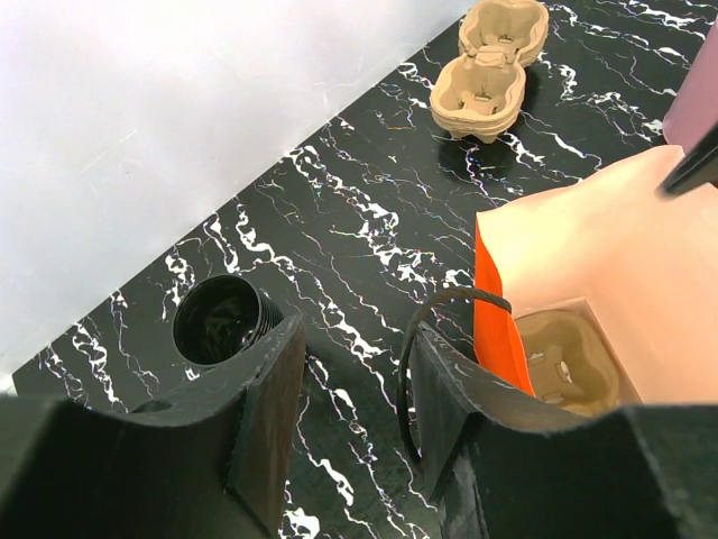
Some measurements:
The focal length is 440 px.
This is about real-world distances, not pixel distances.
Between pixel (143, 227) and pixel (95, 385), how far is it?
8.4 inches
Between pixel (229, 319) and pixel (296, 100), how far is it?
12.8 inches
Between pixel (139, 391) and pixel (175, 259), how far is it?
7.2 inches
Is pixel (175, 259) at less than 50 inches from the camera?
yes
At what distance from the camera does pixel (296, 100) appear?
23.7 inches
Is the separation between pixel (229, 319) and the camera under 9 inches?
no
What's the extra depth of pixel (95, 385) beyond pixel (273, 345)?
17.6 inches
How far off is pixel (139, 391) from whoever took this picture?
21.4 inches
